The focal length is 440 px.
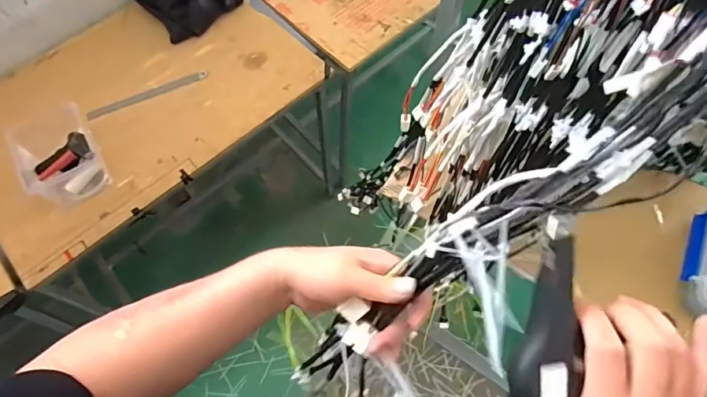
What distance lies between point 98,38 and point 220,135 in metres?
0.49

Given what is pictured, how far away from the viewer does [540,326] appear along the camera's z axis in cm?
33.1

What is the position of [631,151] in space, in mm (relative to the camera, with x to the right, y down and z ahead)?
(191, -33, 323)

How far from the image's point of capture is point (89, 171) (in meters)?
0.95

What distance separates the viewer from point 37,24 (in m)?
1.13

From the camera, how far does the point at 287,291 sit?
0.42 m

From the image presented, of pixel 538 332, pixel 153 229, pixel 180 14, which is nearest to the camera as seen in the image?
pixel 538 332

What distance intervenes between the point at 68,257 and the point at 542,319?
94.3cm

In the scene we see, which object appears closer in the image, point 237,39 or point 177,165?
point 177,165

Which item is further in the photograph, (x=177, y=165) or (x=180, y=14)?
(x=180, y=14)

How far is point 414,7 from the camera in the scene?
1327mm

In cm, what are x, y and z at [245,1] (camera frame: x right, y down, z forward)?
(-31.0, -55.8, 123.8)

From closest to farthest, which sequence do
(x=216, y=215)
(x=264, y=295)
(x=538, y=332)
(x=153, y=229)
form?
1. (x=538, y=332)
2. (x=264, y=295)
3. (x=153, y=229)
4. (x=216, y=215)

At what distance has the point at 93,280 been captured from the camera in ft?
4.74

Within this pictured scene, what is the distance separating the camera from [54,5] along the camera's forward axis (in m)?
1.14

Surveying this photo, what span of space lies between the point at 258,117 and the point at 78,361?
79.4 centimetres

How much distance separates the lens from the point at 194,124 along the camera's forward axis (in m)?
1.05

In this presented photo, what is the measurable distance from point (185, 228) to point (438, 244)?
148.0cm

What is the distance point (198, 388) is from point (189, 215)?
2.028ft

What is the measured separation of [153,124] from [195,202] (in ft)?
2.05

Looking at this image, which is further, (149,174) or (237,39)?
(237,39)

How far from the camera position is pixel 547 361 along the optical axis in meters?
0.33

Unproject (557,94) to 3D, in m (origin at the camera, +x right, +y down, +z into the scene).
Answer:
(0.234, -0.120, 0.531)
